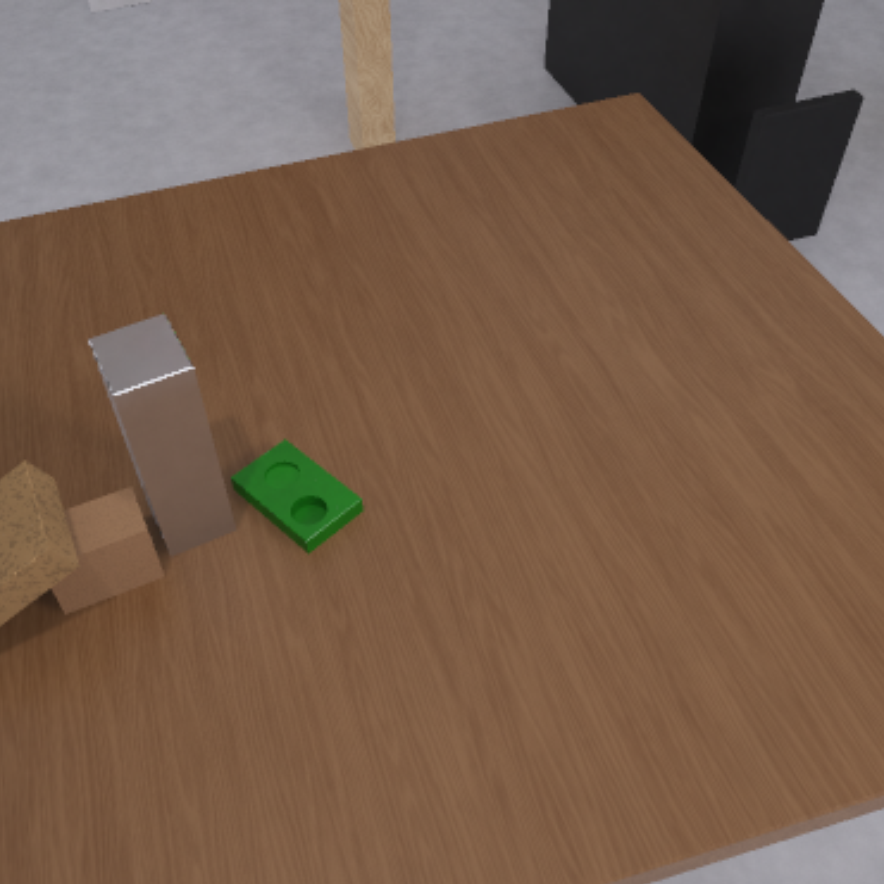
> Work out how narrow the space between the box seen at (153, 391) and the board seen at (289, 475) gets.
12 mm
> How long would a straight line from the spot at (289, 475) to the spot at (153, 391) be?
167 mm
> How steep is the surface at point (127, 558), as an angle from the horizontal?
90°
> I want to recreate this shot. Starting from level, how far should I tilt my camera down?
47°
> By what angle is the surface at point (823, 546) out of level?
0°
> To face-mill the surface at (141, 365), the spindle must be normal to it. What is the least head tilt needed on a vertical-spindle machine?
0°
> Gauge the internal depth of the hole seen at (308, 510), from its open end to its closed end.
11 mm
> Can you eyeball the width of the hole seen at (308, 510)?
27 mm
